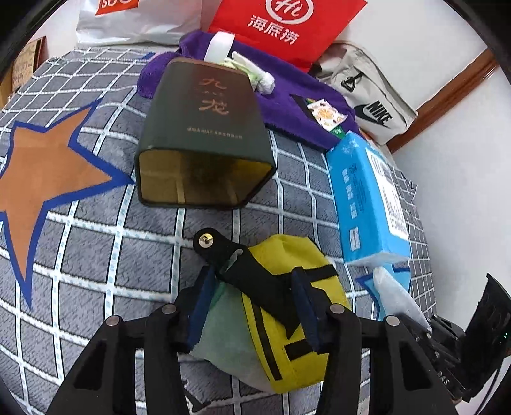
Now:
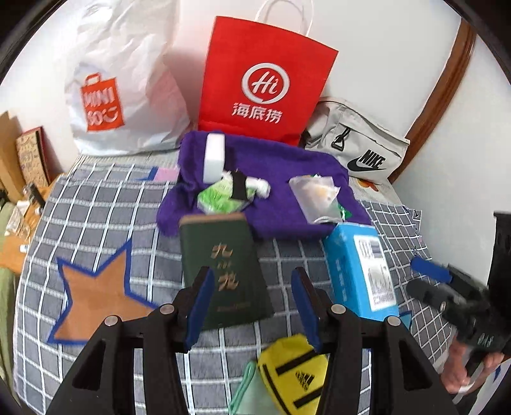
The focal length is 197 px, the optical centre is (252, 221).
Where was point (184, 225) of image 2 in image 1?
[172, 63]
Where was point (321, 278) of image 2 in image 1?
[323, 189]
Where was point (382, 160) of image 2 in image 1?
[389, 117]
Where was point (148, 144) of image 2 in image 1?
[152, 31]
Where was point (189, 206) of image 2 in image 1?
hidden
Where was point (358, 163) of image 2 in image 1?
[365, 110]
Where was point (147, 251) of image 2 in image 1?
[115, 104]
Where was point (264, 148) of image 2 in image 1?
[272, 63]
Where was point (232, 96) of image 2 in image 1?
[252, 8]
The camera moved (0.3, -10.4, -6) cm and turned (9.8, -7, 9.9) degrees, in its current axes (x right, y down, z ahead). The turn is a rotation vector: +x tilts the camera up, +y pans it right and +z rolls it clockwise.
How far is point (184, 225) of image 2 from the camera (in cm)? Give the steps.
In image 1: (172, 63)
Lens distortion: too large to triangulate
Depth by eye ~ 20.3 cm
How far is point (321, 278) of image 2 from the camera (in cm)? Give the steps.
In image 1: (323, 189)
Lens distortion: too large to triangulate
Depth by eye ~ 27.7 cm
